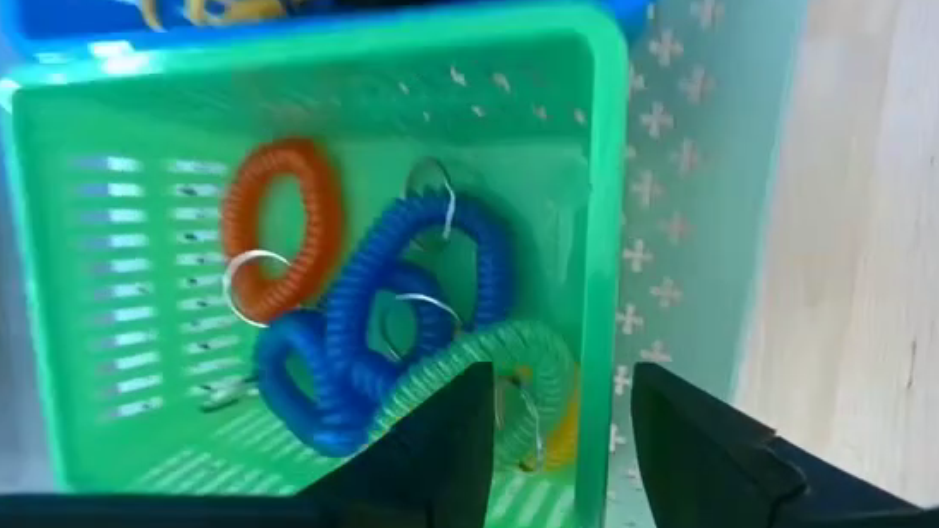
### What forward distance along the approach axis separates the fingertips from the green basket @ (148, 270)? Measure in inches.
5.7 inches

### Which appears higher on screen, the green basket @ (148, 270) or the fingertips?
the green basket @ (148, 270)

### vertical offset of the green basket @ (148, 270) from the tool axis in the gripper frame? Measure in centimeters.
down by 2.2 centimeters

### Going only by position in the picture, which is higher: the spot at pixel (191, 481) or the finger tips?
the finger tips

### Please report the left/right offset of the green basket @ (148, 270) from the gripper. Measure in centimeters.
left by 17.7 centimeters

